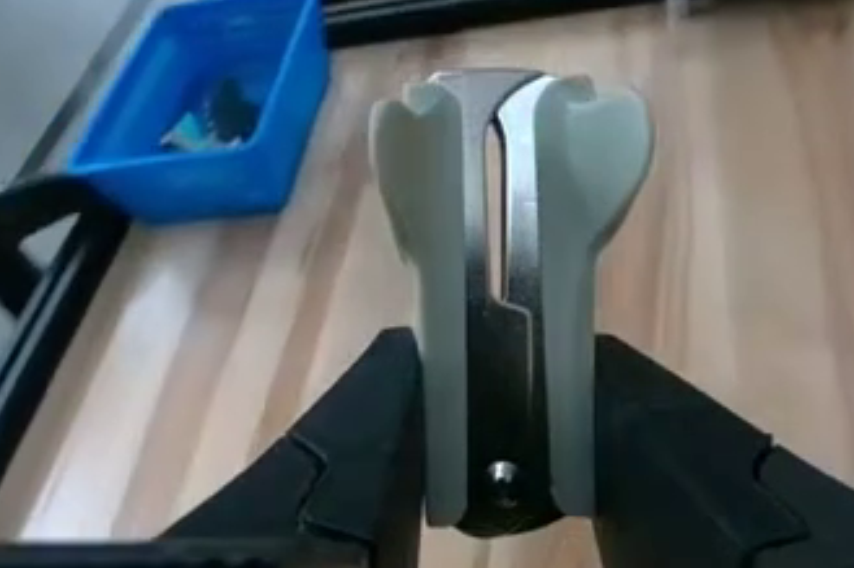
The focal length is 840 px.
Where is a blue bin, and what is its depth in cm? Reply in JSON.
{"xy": [245, 37], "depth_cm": 55.1}
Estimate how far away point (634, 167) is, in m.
0.100
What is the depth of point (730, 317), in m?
0.337
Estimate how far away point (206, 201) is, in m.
0.451
